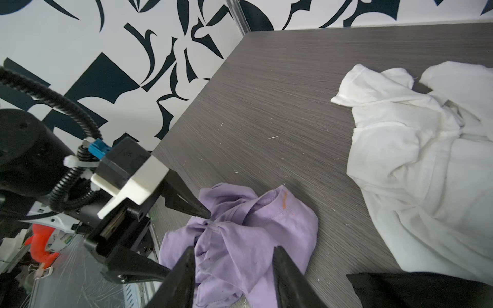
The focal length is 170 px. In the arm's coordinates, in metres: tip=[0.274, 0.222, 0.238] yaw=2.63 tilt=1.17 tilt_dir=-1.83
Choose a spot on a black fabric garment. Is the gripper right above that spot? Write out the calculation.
Black fabric garment: pixel (423, 290)
Where the gripper would land: (312, 275)
Offset right in the image ≈ 0.114 m
Offset up in the image ≈ -0.016 m
Image right, in the arm's axes = (cos(yaw), sin(yaw)) = (cos(2.63), sin(2.63)) = (-0.872, 0.490)
Image up, in the arm's axes = (-sin(yaw), cos(yaw)) = (-0.490, -0.872)
Move = offset right × image right + offset up × image up = 0.114 × (-0.872, 0.490) + (-0.016) × (-0.490, -0.872) = (-0.092, 0.070) m
Target = tip + move = (0.274, 0.222) + (-0.092, 0.070) = (0.182, 0.292) m
Distance to move = √((-0.092)² + 0.070²) = 0.116 m
Lined up (within 0.02 m)? 0.116 ≥ 0.02, so no
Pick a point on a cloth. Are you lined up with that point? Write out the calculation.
Cloth: pixel (216, 238)
Where the gripper would land: (312, 275)
Offset right in the image ≈ -0.105 m
Offset up in the image ≈ 0.043 m
Image right, in the arm's axes = (cos(yaw), sin(yaw)) = (cos(2.63), sin(2.63)) = (-0.872, 0.490)
Image up, in the arm's axes = (-sin(yaw), cos(yaw)) = (-0.490, -0.872)
Move = offset right × image right + offset up × image up = -0.105 × (-0.872, 0.490) + 0.043 × (-0.490, -0.872) = (0.070, -0.089) m
Target = tip + move = (0.274, 0.222) + (0.070, -0.089) = (0.344, 0.133) m
Distance to move = √(0.070² + (-0.089)²) = 0.113 m
Lined up (within 0.02 m)? 0.113 ≥ 0.02, so no
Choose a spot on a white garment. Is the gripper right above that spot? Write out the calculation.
White garment: pixel (420, 168)
Where the gripper would land: (312, 275)
Offset right in the image ≈ 0.163 m
Offset up in the image ≈ 0.098 m
Image right, in the arm's axes = (cos(yaw), sin(yaw)) = (cos(2.63), sin(2.63)) = (-0.872, 0.490)
Image up, in the arm's axes = (-sin(yaw), cos(yaw)) = (-0.490, -0.872)
Move = offset right × image right + offset up × image up = 0.163 × (-0.872, 0.490) + 0.098 × (-0.490, -0.872) = (-0.190, -0.006) m
Target = tip + move = (0.274, 0.222) + (-0.190, -0.006) = (0.084, 0.216) m
Distance to move = √((-0.190)² + (-0.006)²) = 0.190 m
Lined up (within 0.02 m)? 0.190 ≥ 0.02, so no
